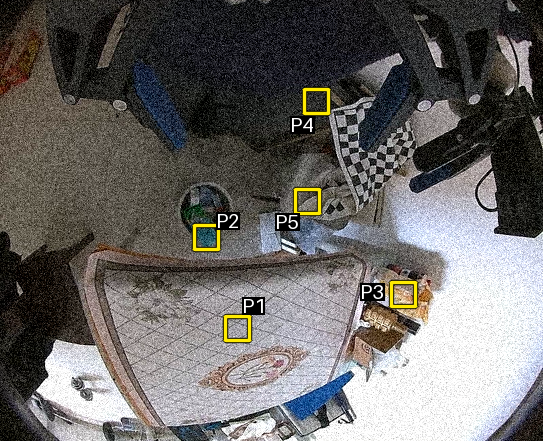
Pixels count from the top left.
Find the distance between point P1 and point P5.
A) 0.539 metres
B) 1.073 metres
A
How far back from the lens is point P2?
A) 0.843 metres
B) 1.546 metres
A
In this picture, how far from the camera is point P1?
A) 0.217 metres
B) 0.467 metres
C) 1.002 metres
B
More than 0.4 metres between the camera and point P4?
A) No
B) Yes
B
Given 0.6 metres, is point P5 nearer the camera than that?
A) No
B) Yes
A
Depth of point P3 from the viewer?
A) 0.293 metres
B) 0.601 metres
B
